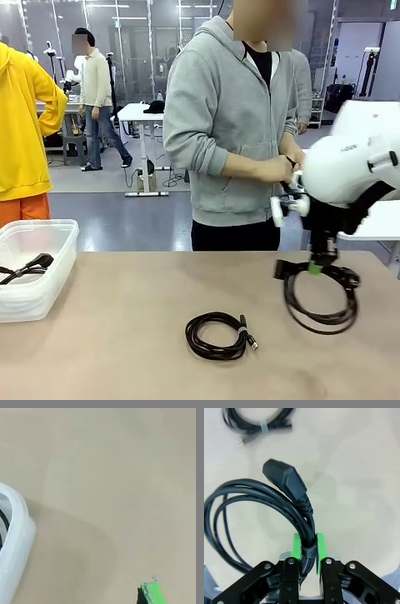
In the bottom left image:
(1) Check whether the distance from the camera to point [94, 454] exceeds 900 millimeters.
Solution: no
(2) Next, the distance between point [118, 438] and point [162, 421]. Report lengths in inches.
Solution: ~2.6 inches
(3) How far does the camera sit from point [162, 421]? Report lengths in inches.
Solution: ~17.9 inches
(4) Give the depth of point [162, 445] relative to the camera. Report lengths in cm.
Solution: ~44.8 centimeters
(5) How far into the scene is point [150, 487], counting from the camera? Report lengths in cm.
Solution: ~43.9 centimeters
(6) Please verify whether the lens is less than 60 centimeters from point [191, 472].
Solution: yes
